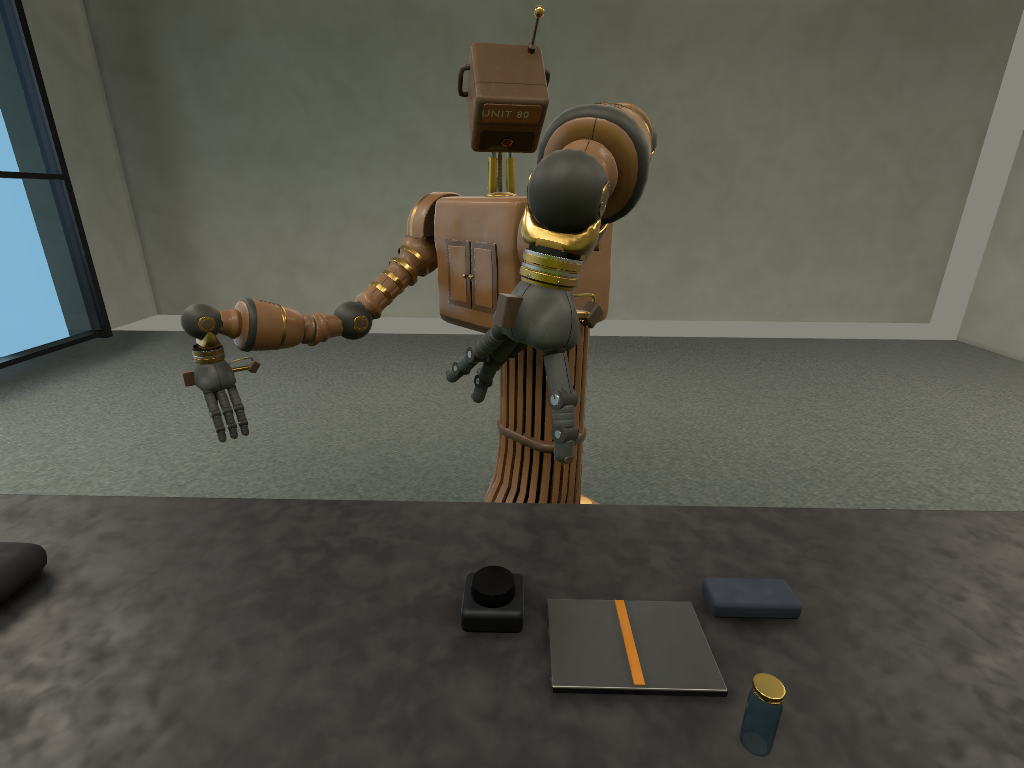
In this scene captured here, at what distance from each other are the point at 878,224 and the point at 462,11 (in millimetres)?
4877

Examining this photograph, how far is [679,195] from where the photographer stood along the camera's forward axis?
541.4cm

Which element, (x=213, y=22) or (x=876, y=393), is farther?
(x=213, y=22)

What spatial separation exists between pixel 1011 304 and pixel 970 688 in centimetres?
566.0

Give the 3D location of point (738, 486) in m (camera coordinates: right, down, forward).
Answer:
(1.113, 0.504, 2.475)

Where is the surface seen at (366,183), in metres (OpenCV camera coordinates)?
(-1.570, -2.163, 5.436)

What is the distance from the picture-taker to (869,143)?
5206 millimetres

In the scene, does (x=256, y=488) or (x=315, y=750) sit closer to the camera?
(x=315, y=750)

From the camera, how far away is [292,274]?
5788 millimetres

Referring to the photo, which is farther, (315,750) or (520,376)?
(520,376)

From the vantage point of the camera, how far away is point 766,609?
2.417ft

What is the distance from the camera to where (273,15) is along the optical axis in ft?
16.16

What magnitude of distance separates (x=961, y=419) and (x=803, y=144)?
3.35 m

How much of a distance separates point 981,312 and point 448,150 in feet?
18.06

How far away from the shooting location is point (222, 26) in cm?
496.4

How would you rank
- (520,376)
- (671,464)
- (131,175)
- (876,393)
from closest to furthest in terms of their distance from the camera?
(520,376) < (671,464) < (876,393) < (131,175)

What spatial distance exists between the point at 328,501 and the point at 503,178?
5.00 metres

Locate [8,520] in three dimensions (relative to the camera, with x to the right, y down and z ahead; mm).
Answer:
(-962, 261, 963)

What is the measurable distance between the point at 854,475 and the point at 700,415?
919 mm

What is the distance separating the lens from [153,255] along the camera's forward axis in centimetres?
574.5

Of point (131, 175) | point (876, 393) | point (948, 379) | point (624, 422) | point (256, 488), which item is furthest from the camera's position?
point (131, 175)

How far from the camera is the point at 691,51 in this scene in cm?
495.8

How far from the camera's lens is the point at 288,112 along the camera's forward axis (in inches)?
205.29
